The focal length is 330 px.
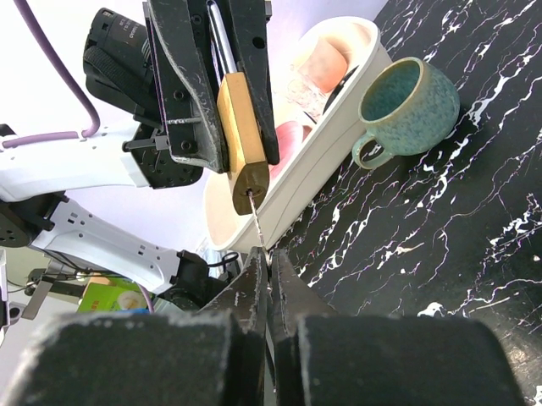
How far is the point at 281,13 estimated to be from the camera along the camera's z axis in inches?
27.17

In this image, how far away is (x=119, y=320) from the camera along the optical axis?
0.034 m

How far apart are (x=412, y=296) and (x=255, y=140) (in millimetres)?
293

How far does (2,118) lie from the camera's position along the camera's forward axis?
0.689m

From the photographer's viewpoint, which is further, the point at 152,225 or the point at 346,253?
the point at 152,225

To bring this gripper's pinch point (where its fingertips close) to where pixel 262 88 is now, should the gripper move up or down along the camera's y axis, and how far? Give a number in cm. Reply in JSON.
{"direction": "up", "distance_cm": 8.0}

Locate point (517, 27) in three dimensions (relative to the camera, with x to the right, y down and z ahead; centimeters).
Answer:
(29.0, -21.4, 39.3)

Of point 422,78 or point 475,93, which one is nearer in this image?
point 422,78

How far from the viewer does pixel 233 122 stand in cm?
13.6

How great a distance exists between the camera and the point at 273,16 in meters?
0.689

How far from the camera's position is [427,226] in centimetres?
37.3

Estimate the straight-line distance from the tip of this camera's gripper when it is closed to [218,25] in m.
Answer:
0.113

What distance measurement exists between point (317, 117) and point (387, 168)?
248 millimetres

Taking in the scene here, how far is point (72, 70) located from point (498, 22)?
0.737 metres

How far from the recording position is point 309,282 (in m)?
0.491

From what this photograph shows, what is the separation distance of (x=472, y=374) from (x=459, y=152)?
0.408m

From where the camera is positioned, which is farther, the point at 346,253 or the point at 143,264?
the point at 143,264

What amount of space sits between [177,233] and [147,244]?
0.376m

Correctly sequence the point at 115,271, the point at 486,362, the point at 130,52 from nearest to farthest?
the point at 486,362
the point at 130,52
the point at 115,271

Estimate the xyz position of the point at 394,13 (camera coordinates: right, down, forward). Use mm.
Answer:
(232, -375, 636)

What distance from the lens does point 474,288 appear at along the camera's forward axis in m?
0.303

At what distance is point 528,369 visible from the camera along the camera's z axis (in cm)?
24.7

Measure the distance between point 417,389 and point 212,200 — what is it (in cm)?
74.5

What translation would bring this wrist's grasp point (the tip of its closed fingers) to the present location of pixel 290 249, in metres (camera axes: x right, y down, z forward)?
(0.029, 0.053, 0.420)

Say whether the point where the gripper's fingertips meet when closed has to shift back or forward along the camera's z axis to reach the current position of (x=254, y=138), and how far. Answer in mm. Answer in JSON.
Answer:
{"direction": "back", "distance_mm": 18}

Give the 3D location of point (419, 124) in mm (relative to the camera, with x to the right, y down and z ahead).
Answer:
(164, -92, 372)

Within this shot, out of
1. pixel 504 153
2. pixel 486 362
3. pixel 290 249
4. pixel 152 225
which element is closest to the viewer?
pixel 486 362
